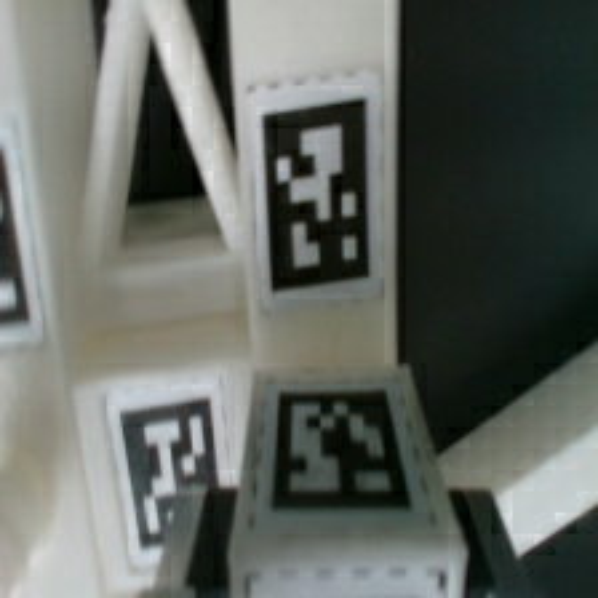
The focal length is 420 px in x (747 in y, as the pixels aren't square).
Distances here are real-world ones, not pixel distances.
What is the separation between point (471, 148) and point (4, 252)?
6.48 inches

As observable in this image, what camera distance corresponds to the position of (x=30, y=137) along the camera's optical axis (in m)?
0.083

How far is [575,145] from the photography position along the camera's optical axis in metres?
0.177

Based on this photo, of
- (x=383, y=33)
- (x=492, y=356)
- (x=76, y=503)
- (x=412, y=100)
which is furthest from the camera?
(x=492, y=356)

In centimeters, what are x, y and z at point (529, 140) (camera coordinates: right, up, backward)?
(9.5, 3.6, -17.8)

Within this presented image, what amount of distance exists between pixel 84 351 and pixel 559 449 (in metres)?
0.172

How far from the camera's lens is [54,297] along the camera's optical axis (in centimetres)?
8.9

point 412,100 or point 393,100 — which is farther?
point 412,100

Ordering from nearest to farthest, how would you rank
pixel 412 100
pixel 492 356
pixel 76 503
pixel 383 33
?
pixel 383 33 < pixel 76 503 < pixel 412 100 < pixel 492 356

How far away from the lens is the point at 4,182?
8.4 centimetres

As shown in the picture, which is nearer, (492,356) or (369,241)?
(369,241)

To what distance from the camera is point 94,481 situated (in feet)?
0.318

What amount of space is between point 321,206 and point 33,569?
85 millimetres

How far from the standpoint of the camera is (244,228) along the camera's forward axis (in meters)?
0.085

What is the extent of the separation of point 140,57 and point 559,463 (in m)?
0.172

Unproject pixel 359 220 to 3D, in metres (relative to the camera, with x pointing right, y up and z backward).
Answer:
(0.011, 0.008, -0.084)

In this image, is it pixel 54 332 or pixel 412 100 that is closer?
pixel 54 332

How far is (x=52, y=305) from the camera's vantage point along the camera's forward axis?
0.292 feet

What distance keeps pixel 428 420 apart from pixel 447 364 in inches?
0.72

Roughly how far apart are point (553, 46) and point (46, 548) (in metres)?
0.197

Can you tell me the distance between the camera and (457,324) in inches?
7.68

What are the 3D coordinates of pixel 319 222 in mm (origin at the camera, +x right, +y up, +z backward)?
(3, 8, -84)

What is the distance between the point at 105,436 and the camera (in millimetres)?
95
